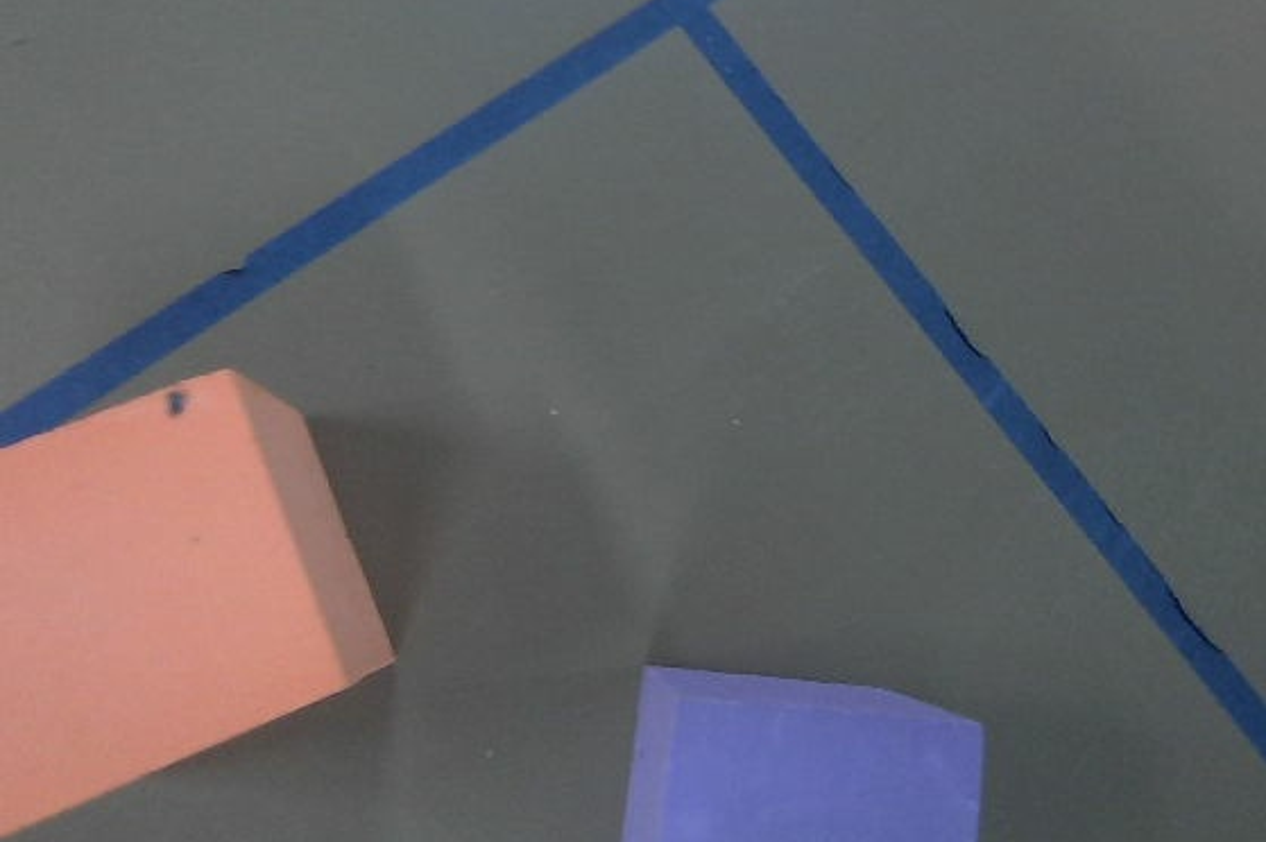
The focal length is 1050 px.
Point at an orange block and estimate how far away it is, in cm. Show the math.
Position in the image: (189, 603)
Edges: (74, 425), (199, 748)
Span in pixels = √((199 − 74)² + (748 − 425)²) = 346 px
Physical span ≈ 6.0 cm
Depth = focal length × physical span ÷ span in pixels = 1050 × 6.0 ÷ 346 = 18.2 cm
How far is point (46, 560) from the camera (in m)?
0.179
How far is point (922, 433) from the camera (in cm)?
27.4
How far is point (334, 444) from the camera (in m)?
0.249
